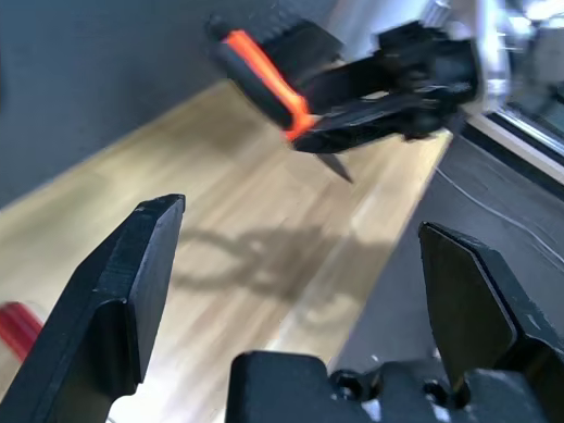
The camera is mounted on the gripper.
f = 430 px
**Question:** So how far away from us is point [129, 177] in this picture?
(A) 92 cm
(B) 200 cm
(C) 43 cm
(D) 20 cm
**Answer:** C

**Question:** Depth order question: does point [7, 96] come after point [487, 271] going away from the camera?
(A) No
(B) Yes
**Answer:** B

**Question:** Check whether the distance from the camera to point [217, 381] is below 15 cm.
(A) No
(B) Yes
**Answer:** A

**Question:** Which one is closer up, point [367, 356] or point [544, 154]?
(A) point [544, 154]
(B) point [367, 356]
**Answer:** B

